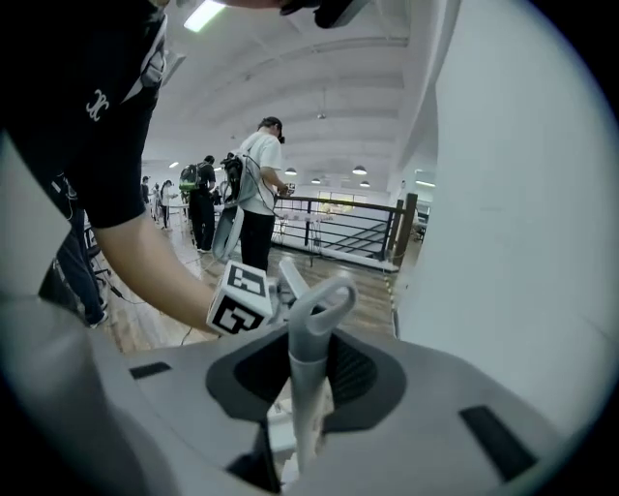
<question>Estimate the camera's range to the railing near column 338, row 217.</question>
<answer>2.481 meters.</answer>
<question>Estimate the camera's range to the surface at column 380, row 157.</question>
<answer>3.799 meters.</answer>
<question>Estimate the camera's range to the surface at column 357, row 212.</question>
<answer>2.399 meters.</answer>
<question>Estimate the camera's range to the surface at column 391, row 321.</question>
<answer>1.186 meters.</answer>
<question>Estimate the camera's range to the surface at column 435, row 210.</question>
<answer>0.808 meters.</answer>
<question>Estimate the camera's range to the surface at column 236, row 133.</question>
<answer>3.512 meters.</answer>
